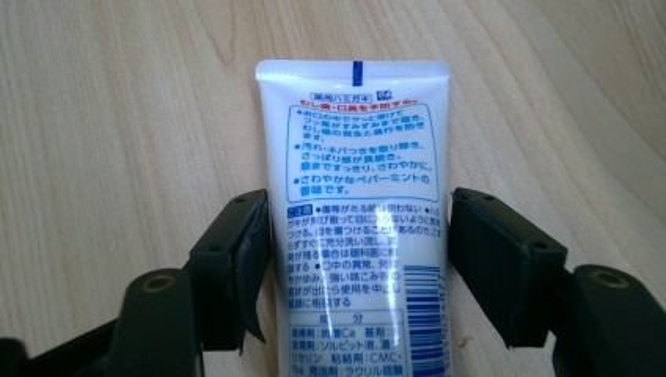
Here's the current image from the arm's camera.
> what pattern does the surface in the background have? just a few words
light wood grain
> In this picture, how far from the camera is point (415, 231) (mm)? Return JSON.
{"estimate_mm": 84}
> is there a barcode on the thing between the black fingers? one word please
yes
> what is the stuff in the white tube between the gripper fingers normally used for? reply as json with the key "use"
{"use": "brushing teeth"}
> Range to point (80, 270) (mm)? Return JSON.
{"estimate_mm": 107}
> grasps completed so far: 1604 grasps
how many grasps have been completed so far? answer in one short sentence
1604 grasps have been completed so far.
> From the camera, how far is point (245, 121) (mm)? Return JSON.
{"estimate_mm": 116}
> Can you tell how far the toothpaste tube @ (357, 228) is from the camera (mm)? Return JSON.
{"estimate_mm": 83}
